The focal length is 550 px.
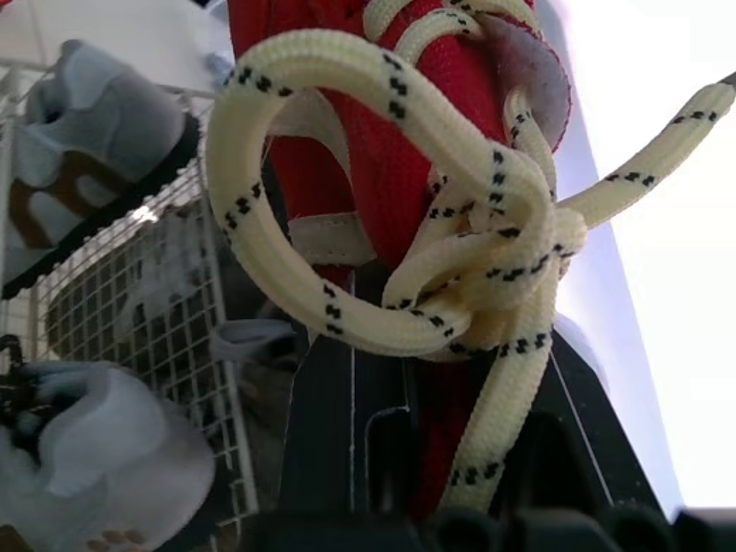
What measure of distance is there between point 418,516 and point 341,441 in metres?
0.017

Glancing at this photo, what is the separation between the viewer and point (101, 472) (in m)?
0.165

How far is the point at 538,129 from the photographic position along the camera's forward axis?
2.98 inches

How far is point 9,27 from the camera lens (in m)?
0.451

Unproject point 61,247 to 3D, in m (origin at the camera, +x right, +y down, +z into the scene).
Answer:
(-0.153, -0.014, 0.271)

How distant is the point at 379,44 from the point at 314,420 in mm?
51

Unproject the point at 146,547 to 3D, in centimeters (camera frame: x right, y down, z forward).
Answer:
(-7.0, 8.6, 17.3)

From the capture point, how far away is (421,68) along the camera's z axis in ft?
0.231

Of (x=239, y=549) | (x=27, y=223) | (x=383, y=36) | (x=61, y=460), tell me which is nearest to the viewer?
(x=239, y=549)

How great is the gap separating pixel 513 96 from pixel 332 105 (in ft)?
0.084

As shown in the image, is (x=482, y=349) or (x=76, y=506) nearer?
(x=482, y=349)

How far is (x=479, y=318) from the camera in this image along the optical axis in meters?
0.062

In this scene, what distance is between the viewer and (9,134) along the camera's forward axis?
0.242m

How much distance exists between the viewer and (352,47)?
0.053 m

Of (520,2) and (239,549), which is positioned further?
(520,2)

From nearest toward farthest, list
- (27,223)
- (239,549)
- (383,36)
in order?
(239,549) < (383,36) < (27,223)

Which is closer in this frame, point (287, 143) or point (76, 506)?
point (287, 143)

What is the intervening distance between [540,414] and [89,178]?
9.62 inches

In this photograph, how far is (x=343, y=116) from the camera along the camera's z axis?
0.076 metres

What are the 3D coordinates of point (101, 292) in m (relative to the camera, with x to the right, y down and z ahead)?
(-0.147, 0.009, 0.300)

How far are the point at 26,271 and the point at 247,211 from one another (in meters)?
0.268

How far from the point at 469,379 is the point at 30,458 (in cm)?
16.1

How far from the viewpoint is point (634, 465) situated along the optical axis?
0.188 feet
